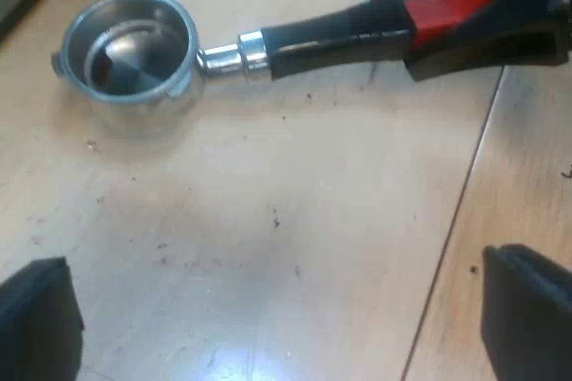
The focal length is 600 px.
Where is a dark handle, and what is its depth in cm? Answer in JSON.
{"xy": [374, 30], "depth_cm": 28.3}
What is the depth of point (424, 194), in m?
0.32
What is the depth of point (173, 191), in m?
0.30
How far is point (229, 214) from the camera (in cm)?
29.5
